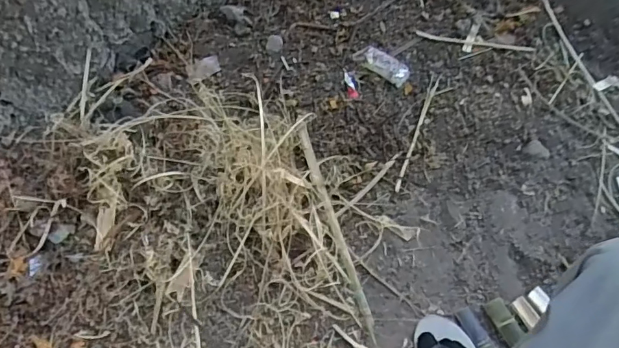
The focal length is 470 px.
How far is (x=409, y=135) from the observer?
1020mm

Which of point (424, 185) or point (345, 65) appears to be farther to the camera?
point (345, 65)

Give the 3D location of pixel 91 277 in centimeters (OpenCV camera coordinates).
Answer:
(-37.8, 17.9, 81.0)

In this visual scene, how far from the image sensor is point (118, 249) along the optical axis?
83.0 cm

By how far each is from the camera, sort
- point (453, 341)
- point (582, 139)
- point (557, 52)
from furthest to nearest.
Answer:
point (557, 52), point (582, 139), point (453, 341)

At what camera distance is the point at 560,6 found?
125.1 centimetres

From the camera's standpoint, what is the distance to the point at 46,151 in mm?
883

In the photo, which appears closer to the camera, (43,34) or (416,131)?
(43,34)

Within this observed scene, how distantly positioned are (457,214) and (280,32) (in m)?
0.58

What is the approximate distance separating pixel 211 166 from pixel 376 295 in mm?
388

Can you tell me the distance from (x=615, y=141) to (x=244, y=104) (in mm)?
811

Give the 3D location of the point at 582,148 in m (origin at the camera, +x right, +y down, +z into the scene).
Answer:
(0.586, -0.055, 1.003)

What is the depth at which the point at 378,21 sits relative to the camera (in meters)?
1.16

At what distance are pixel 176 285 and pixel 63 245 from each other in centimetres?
21.5

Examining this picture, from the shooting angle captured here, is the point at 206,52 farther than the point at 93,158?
Yes

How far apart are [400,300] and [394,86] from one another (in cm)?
49.6

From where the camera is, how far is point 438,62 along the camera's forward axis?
111.7 centimetres

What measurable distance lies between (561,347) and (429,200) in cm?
59.0

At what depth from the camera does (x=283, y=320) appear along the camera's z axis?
2.669ft

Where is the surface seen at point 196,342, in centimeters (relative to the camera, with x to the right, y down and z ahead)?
(-18.9, 28.2, 78.4)

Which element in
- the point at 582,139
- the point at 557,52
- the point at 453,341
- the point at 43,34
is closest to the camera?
the point at 453,341

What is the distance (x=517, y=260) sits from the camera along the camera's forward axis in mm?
867

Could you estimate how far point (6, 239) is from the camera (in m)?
0.81
